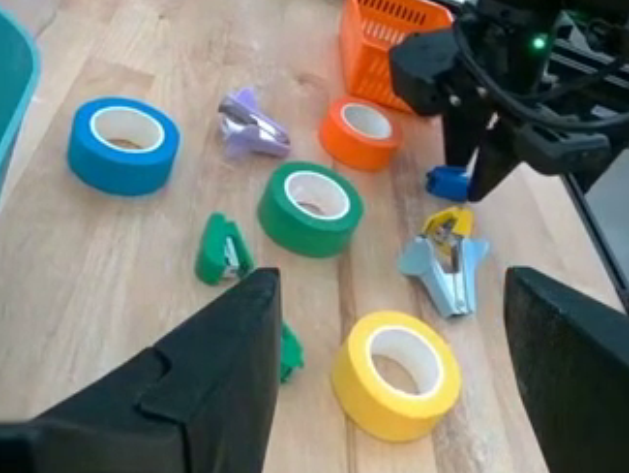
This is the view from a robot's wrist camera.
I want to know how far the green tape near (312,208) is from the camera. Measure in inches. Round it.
15 inches
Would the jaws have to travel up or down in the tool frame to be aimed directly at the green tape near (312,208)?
down
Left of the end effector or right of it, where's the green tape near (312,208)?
left
